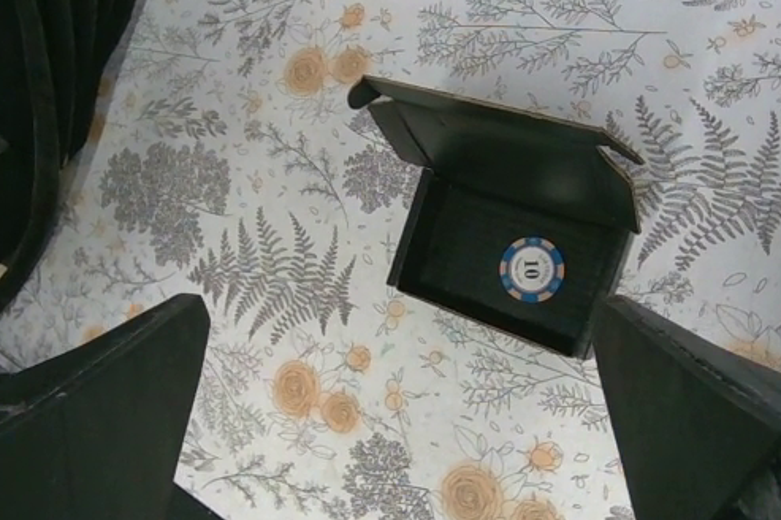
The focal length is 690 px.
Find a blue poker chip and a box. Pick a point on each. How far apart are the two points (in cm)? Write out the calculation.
Blue poker chip: pixel (533, 262), depth ≈ 41.8 cm
Box: pixel (523, 216), depth ≈ 42.8 cm
Difference across the image ≈ 2.8 cm
Depth difference = 42.8 - 41.8 = 1.0 cm
Distance = √(difference across the image² + depth difference²) = √(2.8² + 1.0²) = 3.0 cm
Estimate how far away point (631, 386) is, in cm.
12.6
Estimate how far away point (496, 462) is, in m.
0.417
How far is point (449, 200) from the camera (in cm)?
45.4
